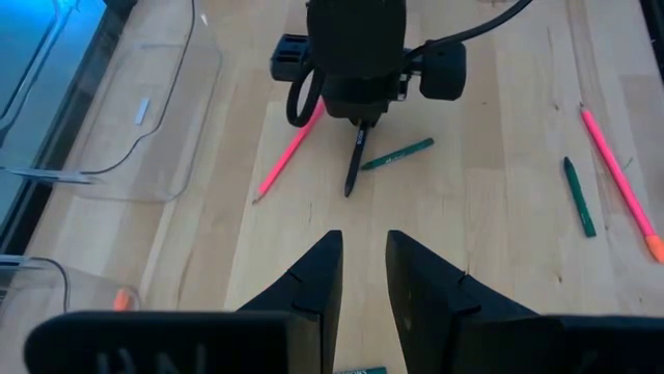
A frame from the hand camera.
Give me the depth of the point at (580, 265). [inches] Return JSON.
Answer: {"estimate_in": 13.0}
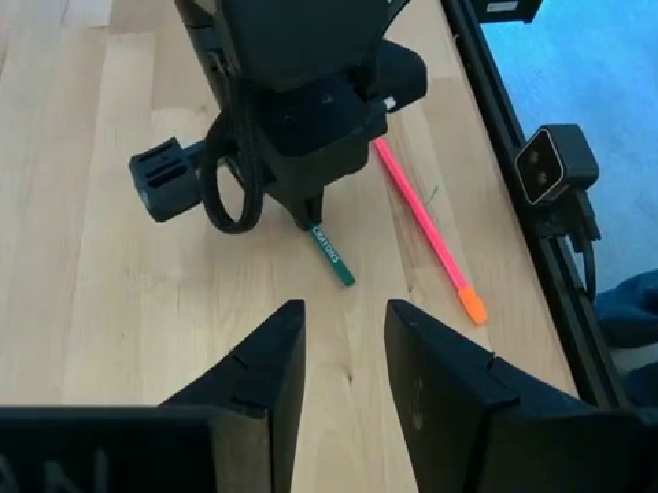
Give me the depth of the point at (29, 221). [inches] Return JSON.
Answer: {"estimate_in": 13.0}
